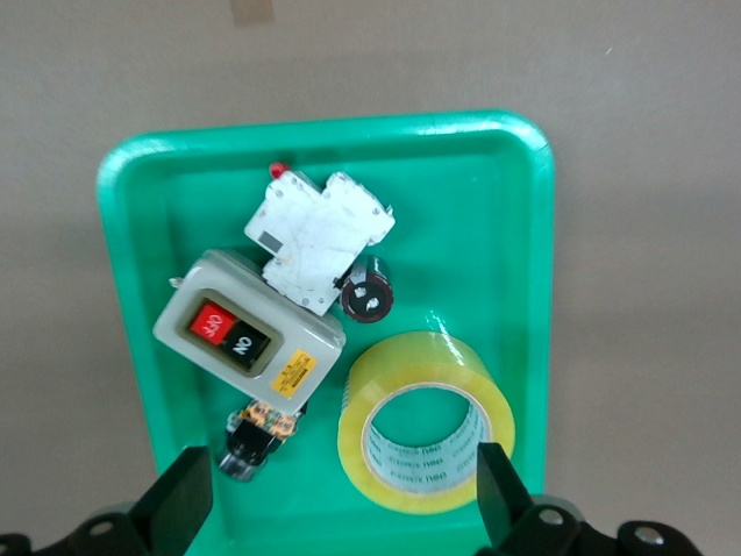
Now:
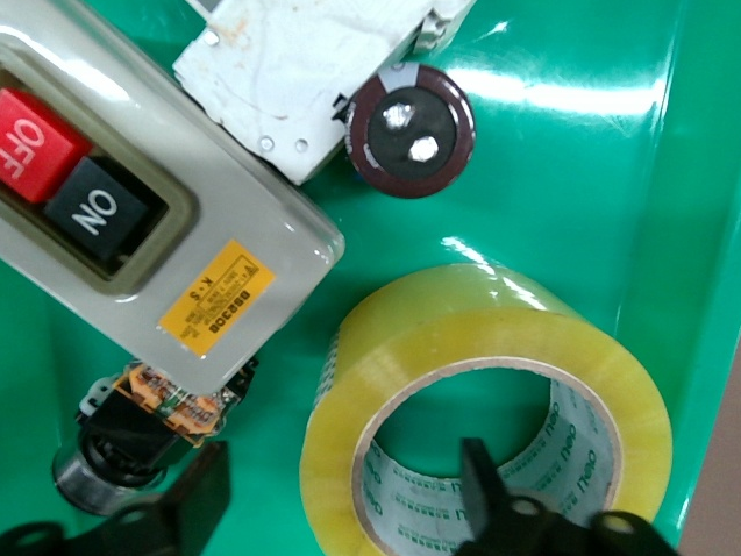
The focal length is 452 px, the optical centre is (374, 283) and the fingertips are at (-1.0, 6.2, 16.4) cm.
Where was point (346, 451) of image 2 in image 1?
[359, 433]
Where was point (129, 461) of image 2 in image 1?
[252, 452]
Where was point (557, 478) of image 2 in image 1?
[470, 443]
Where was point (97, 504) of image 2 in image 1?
[238, 475]
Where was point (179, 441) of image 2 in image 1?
[275, 440]
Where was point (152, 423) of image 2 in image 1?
[262, 433]
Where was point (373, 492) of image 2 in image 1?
[376, 455]
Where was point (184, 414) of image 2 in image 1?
[277, 426]
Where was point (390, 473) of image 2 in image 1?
[386, 446]
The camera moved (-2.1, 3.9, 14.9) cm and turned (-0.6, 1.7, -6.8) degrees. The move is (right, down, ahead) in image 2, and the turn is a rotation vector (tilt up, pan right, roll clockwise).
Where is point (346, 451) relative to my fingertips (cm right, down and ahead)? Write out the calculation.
Same point in image 1: (359, 433)
Lens distortion: small
Corrected for the turn = (359, 433) rotated by (0.6, -1.7, 6.8) degrees = (328, 424)
Disparity in y = 424 - 451 = -27 px
Pixels from centre = 424 - 283 = 141 px
Depth = (focal length * move down - pixels from centre * move ahead) / disparity = (452 * 3.9 - 141 * 14.9) / (-27) = (1762.8 - 2100.9) / (-27) = -338.1 / (-27) = 12.5 cm
Right of the camera = (x - centre x) * depth / focal length = (346 - 374) * 12.5 / 452 = -0.8 cm
Down from the camera = (y - centre y) * depth / focal length = (451 - 283) * 12.5 / 452 = 4.6 cm
From the fingertips = (right, down, depth) - fingertips = (-0.8, 4.6, 12.5) - (-1.0, 6.2, 16.4) = (0.2, -1.6, -3.9) cm
Would the fingertips close on that exact spot? no
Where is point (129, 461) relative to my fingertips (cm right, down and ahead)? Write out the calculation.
Same point in image 1: (252, 452)
Lens distortion: small
Corrected for the turn = (252, 452) rotated by (0.6, -1.7, 6.8) degrees = (219, 432)
Disparity in x = 219 - 129 = 90 px
Pixels from centre = 219 - 374 = -155 px
Depth = (focal length * move right - pixels from centre * move ahead) / disparity = (452 * (-2.1) - (-155) * 14.9) / 90 = (-949.2 - (-2309.5)) / 90 = 1360.3 / 90 = 15.1 cm
Right of the camera = (x - centre x) * depth / focal length = (129 - 374) * 15.1 / 452 = -8.2 cm
Down from the camera = (y - centre y) * depth / focal length = (461 - 283) * 15.1 / 452 = 5.9 cm
From the fingertips = (right, down, depth) - fingertips = (-8.2, 5.9, 15.1) - (-1.0, 6.2, 16.4) = (-7.2, -0.3, -1.3) cm
Would the fingertips close on that exact spot? no
